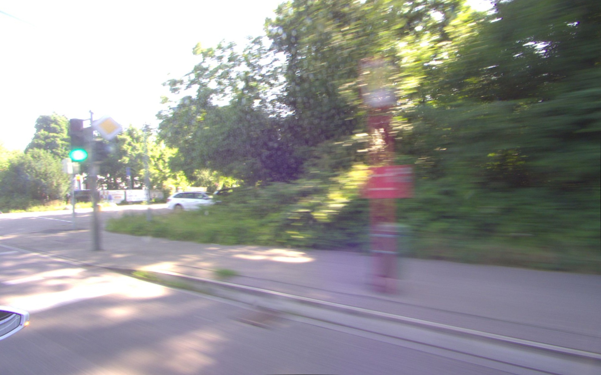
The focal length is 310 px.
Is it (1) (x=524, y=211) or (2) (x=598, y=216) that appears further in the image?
(1) (x=524, y=211)

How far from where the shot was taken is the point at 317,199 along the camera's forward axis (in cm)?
901

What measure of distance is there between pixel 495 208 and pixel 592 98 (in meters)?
2.71

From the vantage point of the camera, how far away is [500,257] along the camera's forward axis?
18.9 ft

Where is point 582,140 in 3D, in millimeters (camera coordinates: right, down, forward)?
(6876, -1248, 7494)

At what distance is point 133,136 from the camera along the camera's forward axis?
34.0 meters

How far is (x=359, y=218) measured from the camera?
761 centimetres

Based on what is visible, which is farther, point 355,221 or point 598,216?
point 355,221

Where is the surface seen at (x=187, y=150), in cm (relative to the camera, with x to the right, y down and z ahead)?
(-822, -298, 2228)

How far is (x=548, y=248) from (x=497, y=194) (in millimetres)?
2269

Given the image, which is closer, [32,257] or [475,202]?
[475,202]

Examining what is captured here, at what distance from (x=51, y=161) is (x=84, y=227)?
18.6 m

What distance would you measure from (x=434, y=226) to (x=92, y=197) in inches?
1260

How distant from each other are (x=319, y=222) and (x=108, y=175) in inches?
1321

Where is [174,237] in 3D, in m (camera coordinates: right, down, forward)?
(-4.28, 1.44, 10.41)

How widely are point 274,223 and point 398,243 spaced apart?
17.5 ft

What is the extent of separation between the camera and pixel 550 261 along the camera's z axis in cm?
536

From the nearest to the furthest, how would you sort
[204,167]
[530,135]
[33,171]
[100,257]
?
[530,135] → [100,257] → [204,167] → [33,171]

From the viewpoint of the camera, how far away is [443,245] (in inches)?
254

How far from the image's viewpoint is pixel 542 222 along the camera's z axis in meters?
6.25

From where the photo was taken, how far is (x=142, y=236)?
36.7 ft

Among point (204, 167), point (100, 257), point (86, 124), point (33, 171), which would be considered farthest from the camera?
point (33, 171)

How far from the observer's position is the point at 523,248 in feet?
19.5
